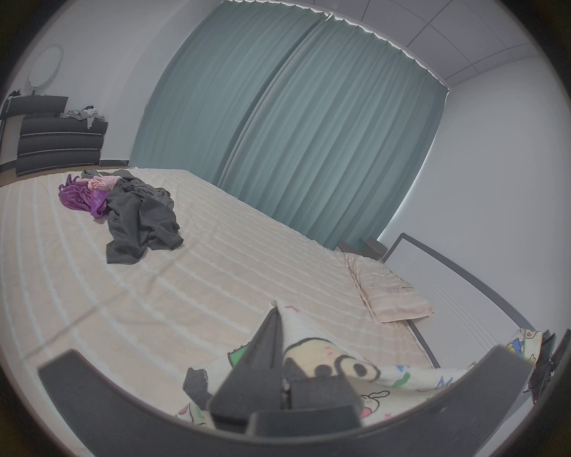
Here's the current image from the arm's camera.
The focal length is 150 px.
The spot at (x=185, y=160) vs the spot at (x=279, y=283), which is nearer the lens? the spot at (x=279, y=283)
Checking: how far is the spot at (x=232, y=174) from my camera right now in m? 1.45 meters
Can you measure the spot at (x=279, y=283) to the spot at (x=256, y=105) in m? 1.54 meters
